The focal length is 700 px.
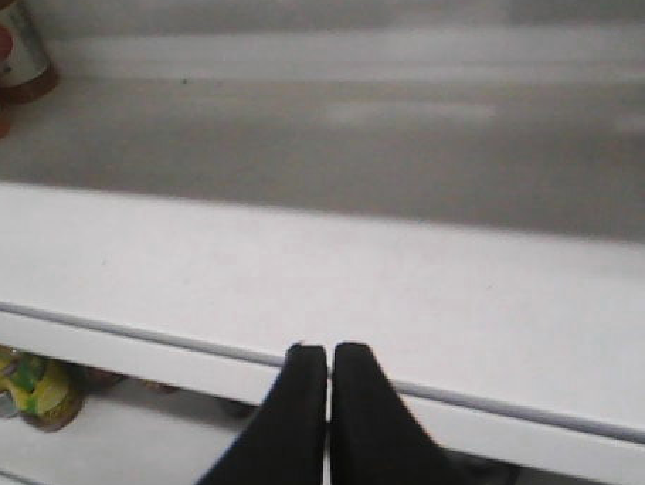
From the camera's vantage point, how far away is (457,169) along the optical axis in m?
0.547

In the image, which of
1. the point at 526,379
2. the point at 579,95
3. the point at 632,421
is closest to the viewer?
the point at 632,421

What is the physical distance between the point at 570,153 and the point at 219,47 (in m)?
0.391

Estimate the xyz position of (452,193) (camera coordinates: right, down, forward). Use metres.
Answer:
(0.099, -0.037, 0.524)

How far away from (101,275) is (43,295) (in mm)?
45

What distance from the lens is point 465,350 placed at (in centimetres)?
40.4

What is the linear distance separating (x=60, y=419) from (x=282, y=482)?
0.835 metres

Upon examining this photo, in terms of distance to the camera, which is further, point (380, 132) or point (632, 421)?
point (380, 132)

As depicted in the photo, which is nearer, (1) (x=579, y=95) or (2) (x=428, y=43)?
(1) (x=579, y=95)

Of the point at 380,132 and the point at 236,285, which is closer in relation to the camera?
the point at 236,285

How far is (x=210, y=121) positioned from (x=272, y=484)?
25.65 inches

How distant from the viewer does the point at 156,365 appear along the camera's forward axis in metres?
0.480

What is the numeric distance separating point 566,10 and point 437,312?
300 mm

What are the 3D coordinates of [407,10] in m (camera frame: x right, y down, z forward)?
(0.078, -0.209, 0.625)

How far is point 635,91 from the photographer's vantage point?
573mm

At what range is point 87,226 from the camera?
599 millimetres

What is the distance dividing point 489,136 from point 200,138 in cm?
27.7

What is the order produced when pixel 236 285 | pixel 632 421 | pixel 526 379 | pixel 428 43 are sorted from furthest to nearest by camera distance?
pixel 428 43 > pixel 236 285 > pixel 526 379 > pixel 632 421

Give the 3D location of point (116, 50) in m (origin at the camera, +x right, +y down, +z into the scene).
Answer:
(-0.236, -0.222, 0.806)

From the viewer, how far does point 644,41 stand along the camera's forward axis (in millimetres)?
562

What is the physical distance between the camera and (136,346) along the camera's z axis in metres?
0.479

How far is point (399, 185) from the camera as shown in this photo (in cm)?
54.8

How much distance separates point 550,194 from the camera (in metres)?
0.498
